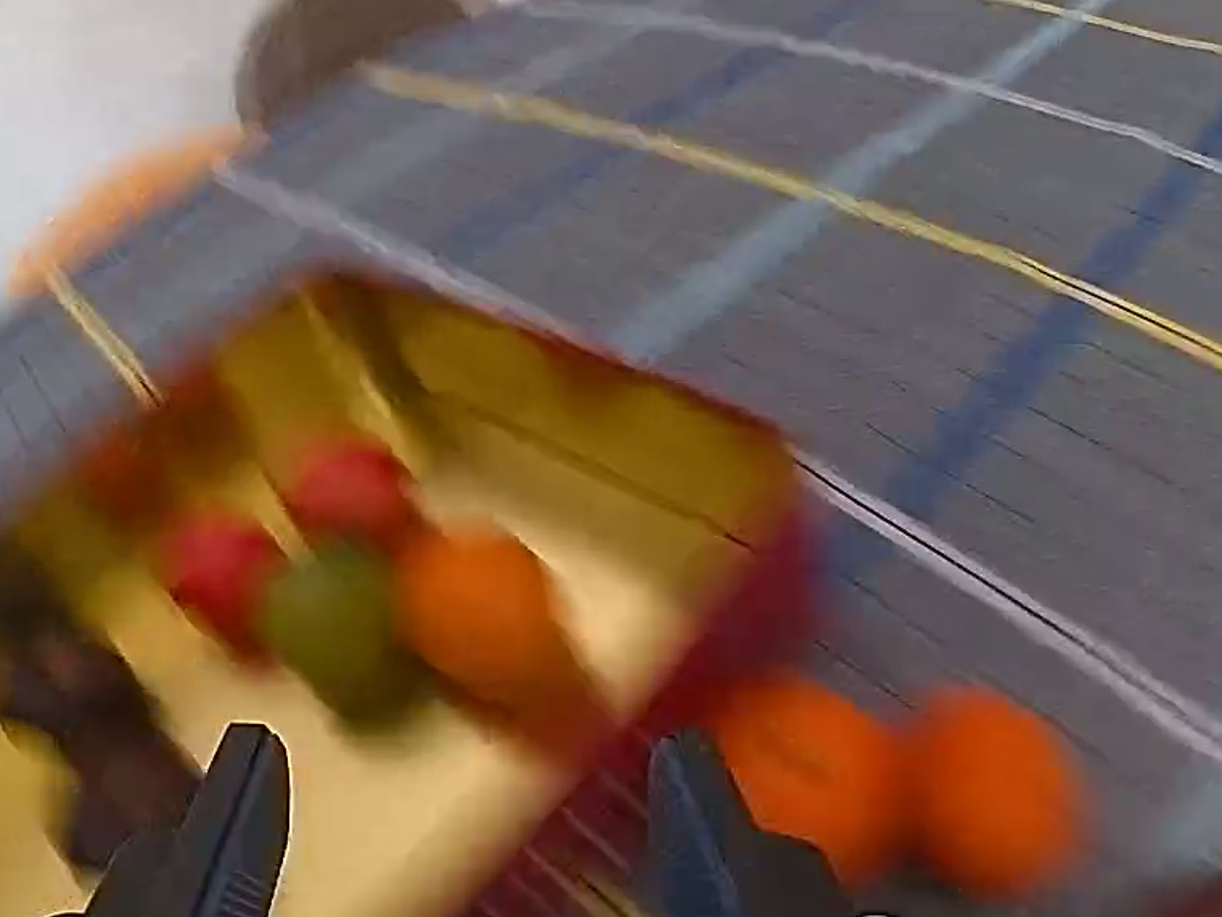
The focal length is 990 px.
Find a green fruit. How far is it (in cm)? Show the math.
Location: (328, 612)
Edge pixels: (277, 656), (394, 620)
Size in pixels = √((394 − 277)² + (656 − 620)²) = 122 px
Physical size ≈ 2.9 cm
Depth = focal length × physical size / size in pixels = 990 × 2.9 / 122 = 23.5 cm
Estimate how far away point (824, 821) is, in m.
0.153
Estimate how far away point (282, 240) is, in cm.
42.9
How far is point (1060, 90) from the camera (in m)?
0.327
